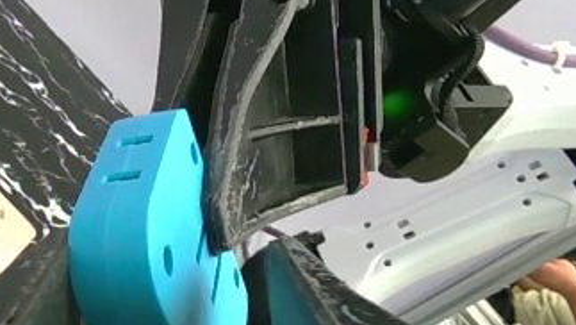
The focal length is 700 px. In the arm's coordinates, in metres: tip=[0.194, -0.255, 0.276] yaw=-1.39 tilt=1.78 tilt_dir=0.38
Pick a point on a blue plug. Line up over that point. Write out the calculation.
Blue plug: at (163, 304)
Spot straight below the gripper: (179, 253)
Gap right in the image ~ -0.007 m
Gap up in the image ~ -0.023 m
Image right, in the arm's axes = (cos(yaw), sin(yaw)) = (cos(-1.39), sin(-1.39)) = (0.180, -0.984)
Image up, in the arm's axes = (-sin(yaw), cos(yaw)) = (0.984, 0.180)
Move = gap right * image right + gap up * image up = -0.007 * (0.180, -0.984) + (-0.023) * (0.984, 0.180) = (-0.024, 0.003) m
New position = tip + move = (0.194, -0.255) + (-0.024, 0.003) = (0.170, -0.252) m
Distance to move = sqrt((-0.024)**2 + 0.003**2) = 0.024 m
Lined up before moving (within 0.02 m)? 0.024 >= 0.02, so no
